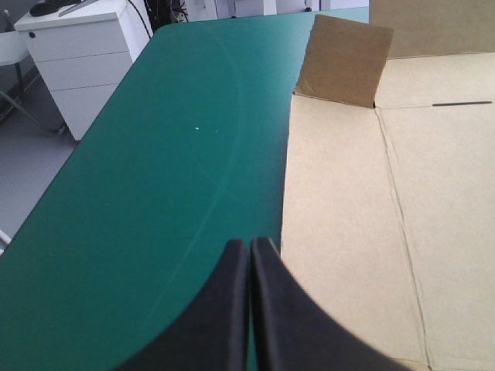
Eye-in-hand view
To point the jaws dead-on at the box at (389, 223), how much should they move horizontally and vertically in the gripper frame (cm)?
Aligning the claw with the box at (389, 223) in gripper coordinates takes 12.4 cm to the right and 9.0 cm down.

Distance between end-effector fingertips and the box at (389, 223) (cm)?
The straight-line distance between the gripper tips and the box at (389, 223) is 24.1 cm.

